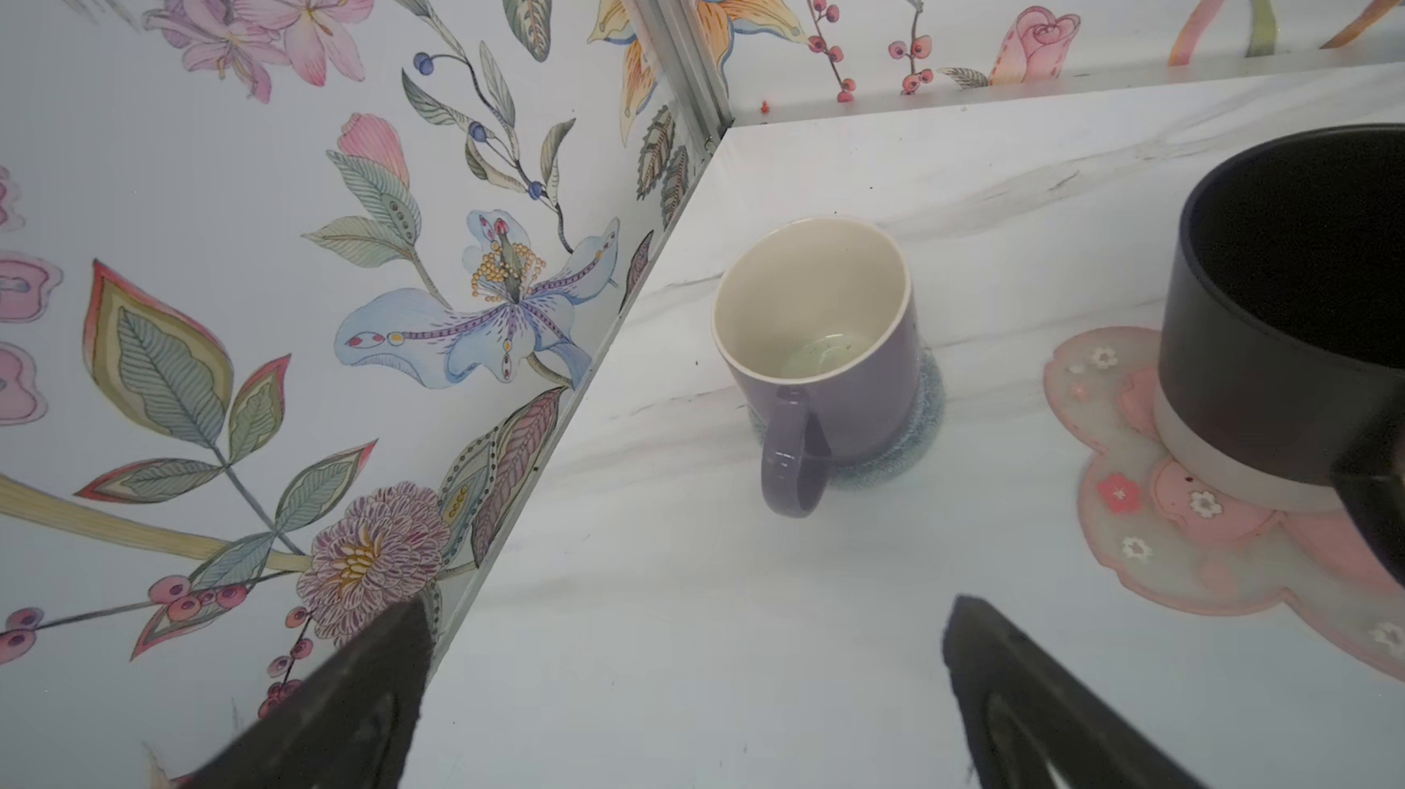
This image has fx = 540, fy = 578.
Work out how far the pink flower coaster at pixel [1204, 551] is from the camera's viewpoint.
roughly 20.3 cm

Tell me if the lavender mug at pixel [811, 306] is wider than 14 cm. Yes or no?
no

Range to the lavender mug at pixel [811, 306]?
roughly 29.0 cm

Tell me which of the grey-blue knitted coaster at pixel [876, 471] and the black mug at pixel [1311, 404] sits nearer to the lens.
the black mug

